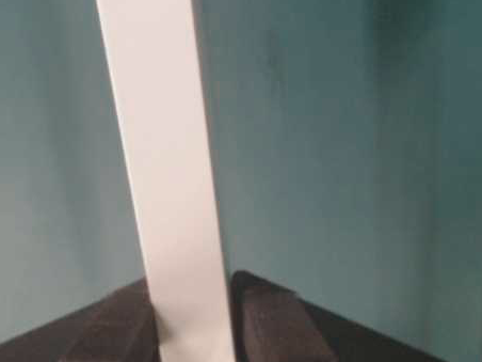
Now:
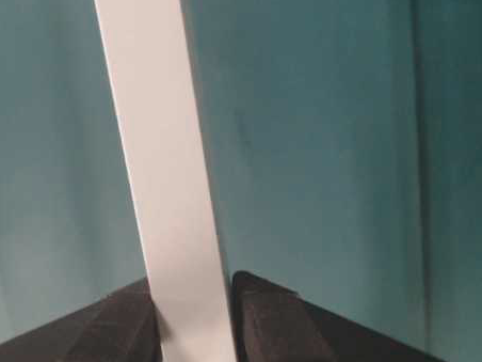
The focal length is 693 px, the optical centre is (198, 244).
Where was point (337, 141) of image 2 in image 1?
[395, 83]
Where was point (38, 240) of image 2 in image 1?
[10, 195]
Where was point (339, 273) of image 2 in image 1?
[384, 249]
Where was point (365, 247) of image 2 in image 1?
[419, 218]
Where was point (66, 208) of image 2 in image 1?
[44, 157]
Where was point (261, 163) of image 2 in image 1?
[295, 108]
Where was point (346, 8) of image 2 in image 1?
out of view
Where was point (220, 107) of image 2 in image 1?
[244, 32]
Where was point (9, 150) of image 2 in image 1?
out of view
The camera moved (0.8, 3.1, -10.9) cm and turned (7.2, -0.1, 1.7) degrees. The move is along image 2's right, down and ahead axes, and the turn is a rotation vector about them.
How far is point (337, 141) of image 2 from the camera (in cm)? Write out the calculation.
Match in image 1: (395, 83)
Lens distortion: small
Corrected for the turn = (395, 83) rotated by (-7.2, 0.1, -1.7) degrees = (389, 167)
Shift in x = 389 - 337 = 52 px
Pixels from centre = 389 - 198 = 191 px
Depth = (focal length × move right - pixels from centre × move ahead) / shift = (693 × 0.8 - 191 × (-10.9)) / 52 = (554.4 - (-2081.9)) / 52 = 2636.3 / 52 = 50.7 cm
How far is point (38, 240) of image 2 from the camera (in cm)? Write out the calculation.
Match in image 1: (10, 195)
Lens distortion: small
Corrected for the turn = (10, 195) rotated by (-7.2, 0.1, -1.7) degrees = (11, 288)
Shift in y = 288 - 240 = 48 px
Pixels from centre = 288 - 244 = 44 px
Depth = (focal length × move down - pixels from centre × move ahead) / shift = (693 × 3.1 - 44 × (-10.9)) / 48 = (2148.3 - (-479.6)) / 48 = 2627.9 / 48 = 54.7 cm
